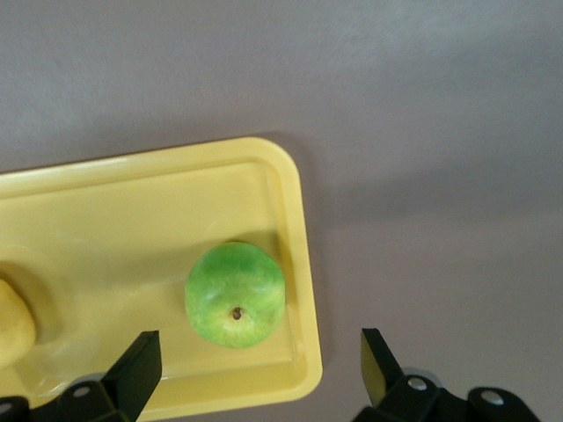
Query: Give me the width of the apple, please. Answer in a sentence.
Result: I'd estimate 0.078 m.
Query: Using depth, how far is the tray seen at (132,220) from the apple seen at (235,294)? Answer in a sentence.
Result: It comes to 0.113 m.
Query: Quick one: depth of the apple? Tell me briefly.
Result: Roughly 0.253 m.
